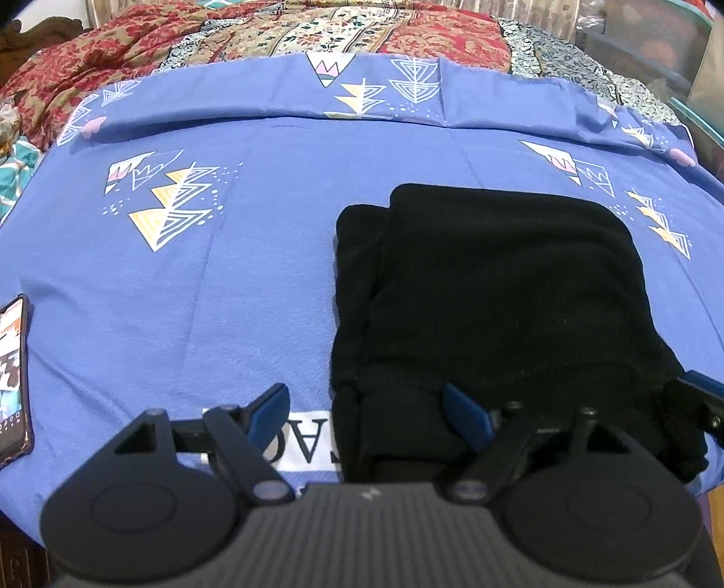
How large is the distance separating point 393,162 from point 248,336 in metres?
0.251

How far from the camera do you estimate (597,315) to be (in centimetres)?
14.5

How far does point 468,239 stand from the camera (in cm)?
17.1

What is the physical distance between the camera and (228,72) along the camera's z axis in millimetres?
419

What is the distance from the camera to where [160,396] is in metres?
0.177

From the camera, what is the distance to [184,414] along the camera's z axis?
0.173 m

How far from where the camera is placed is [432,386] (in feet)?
0.464

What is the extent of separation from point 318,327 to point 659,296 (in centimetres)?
32.2

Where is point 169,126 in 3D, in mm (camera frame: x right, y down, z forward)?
(-317, -288, 400)

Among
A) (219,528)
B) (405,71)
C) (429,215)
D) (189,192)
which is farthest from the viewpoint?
(405,71)

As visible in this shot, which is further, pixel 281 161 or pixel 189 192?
pixel 281 161

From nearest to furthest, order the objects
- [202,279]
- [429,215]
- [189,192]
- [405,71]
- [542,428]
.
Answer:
[542,428] < [429,215] < [202,279] < [189,192] < [405,71]

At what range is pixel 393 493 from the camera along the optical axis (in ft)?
0.193

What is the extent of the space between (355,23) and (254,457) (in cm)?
69.6

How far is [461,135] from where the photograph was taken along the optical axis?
0.406 m

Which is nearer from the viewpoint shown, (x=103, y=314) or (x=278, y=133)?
(x=103, y=314)

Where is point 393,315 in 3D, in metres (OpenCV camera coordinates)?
(0.010, 0.002, 0.160)

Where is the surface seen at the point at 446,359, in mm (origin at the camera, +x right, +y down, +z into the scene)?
(32, 21, 143)

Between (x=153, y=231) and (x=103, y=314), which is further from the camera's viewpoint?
(x=153, y=231)

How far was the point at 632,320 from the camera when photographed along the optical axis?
0.146 metres

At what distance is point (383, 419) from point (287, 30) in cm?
65.6

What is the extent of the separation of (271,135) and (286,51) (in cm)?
22.1

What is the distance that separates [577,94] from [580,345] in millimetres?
594
